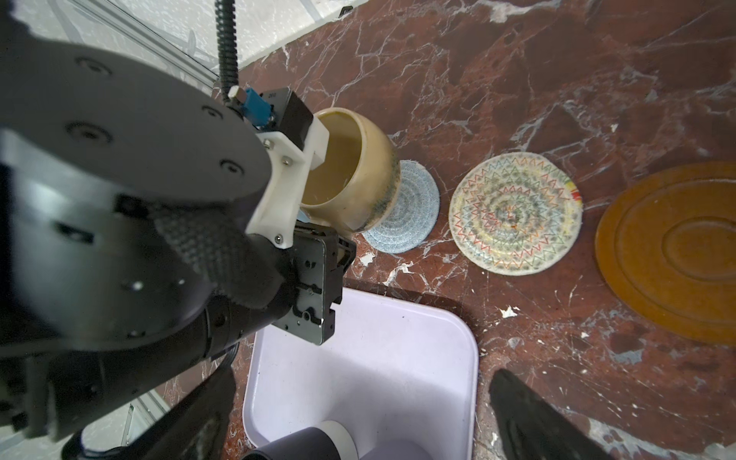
The end effector reaches the amber saucer coaster at pixel (665, 235) with its fingertips after moving 0.22m right, 0.00m up and 0.10m forward.
Looking down the gripper's axis, the fingertips are behind the grey-blue coaster at pixel (400, 234) by 0.20m.
Measured from the camera, the cream spiral coaster at pixel (517, 202) is 0.24m away.
With respect to the gripper tips, the lateral displacement of the cream spiral coaster at pixel (517, 202) is 0.15m right.
In this image, the grey-blue coaster at pixel (400, 234) sits on the gripper's right.
